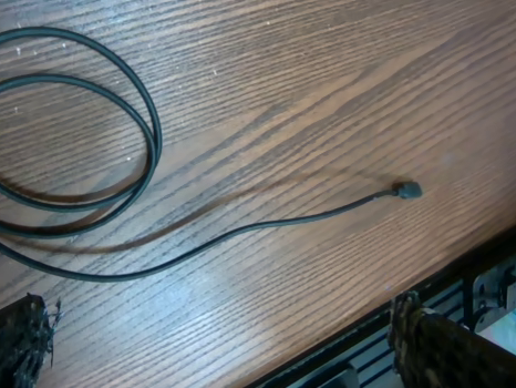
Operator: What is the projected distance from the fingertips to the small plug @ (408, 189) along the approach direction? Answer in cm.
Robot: 18.0 centimeters
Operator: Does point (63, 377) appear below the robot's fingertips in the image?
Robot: yes
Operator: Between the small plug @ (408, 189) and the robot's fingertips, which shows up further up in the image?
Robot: the small plug @ (408, 189)
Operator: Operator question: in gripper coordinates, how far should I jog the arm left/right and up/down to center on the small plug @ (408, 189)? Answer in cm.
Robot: 14.2 centimeters right and 5.0 centimeters down
